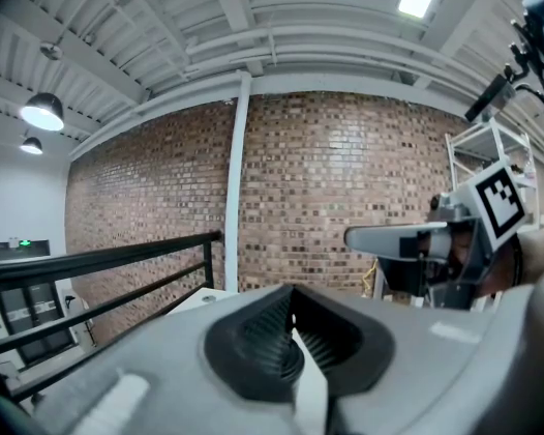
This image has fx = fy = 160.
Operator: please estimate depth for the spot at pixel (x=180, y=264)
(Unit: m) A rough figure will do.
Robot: approx. 1.5 m
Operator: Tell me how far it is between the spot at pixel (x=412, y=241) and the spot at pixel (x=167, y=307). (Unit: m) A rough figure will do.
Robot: approx. 1.1 m
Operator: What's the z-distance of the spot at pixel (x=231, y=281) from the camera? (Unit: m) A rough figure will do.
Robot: approx. 1.2 m
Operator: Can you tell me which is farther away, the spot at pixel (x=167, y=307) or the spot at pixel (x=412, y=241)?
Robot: the spot at pixel (x=167, y=307)
